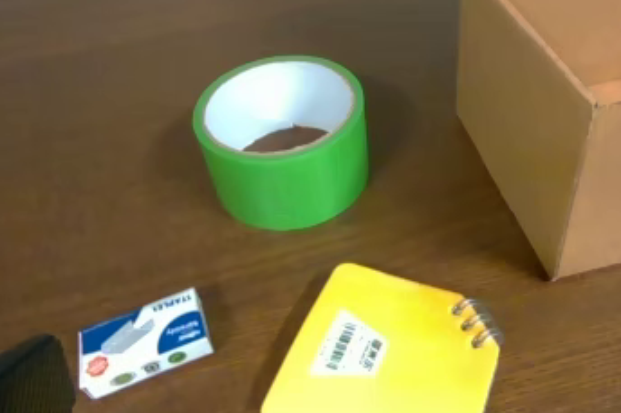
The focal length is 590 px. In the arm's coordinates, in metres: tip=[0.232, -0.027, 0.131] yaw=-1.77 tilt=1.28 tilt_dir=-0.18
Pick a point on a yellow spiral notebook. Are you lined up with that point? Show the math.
Yellow spiral notebook: at (380, 392)
Spot straight below the gripper: below the image
Offset right in the image ~ -0.003 m
Offset up in the image ~ 0.056 m
Image right, in the arm's axes = (cos(yaw), sin(yaw)) = (cos(-1.77), sin(-1.77)) = (-0.198, -0.980)
Image up, in the arm's axes = (-sin(yaw), cos(yaw)) = (0.980, -0.198)
Move = offset right * image right + offset up * image up = -0.003 * (-0.198, -0.980) + 0.056 * (0.980, -0.198) = (0.055, -0.008) m
Goal = tip + move = (0.232, -0.027) + (0.055, -0.008) = (0.287, -0.035) m
Distance to move = sqrt(0.055**2 + (-0.008)**2) = 0.056 m
Lined up (within 0.02 m)? 0.056 >= 0.02, so no
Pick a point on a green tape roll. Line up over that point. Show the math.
Green tape roll: at (291, 188)
Spot straight below the gripper: below the image
Offset right in the image ~ -0.044 m
Offset up in the image ~ 0.152 m
Image right, in the arm's axes = (cos(yaw), sin(yaw)) = (cos(-1.77), sin(-1.77)) = (-0.198, -0.980)
Image up, in the arm's axes = (-sin(yaw), cos(yaw)) = (0.980, -0.198)
Move = offset right * image right + offset up * image up = -0.044 * (-0.198, -0.980) + 0.152 * (0.980, -0.198) = (0.158, 0.013) m
Goal = tip + move = (0.232, -0.027) + (0.158, 0.013) = (0.390, -0.014) m
Distance to move = sqrt(0.158**2 + 0.013**2) = 0.159 m
Already lined up (within 0.02 m)? 0.159 >= 0.02, so no
